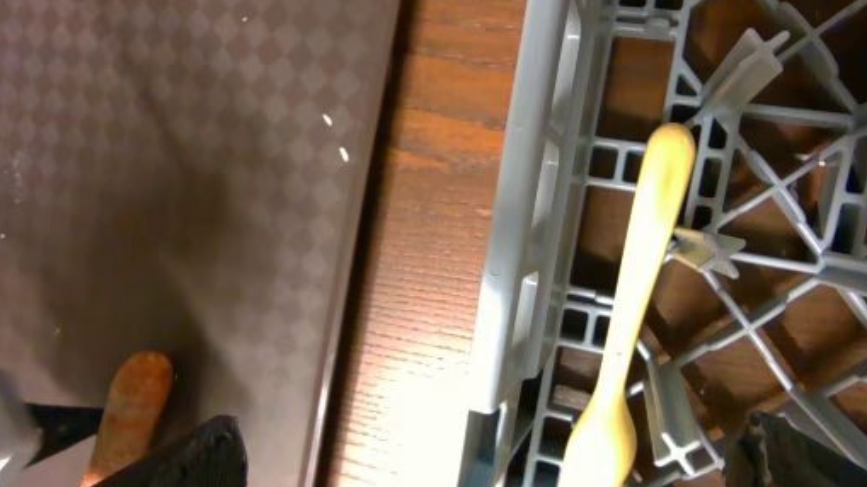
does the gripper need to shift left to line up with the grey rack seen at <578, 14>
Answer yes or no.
No

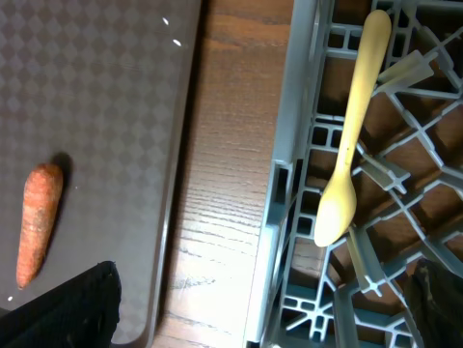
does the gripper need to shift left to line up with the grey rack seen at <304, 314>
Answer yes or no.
No

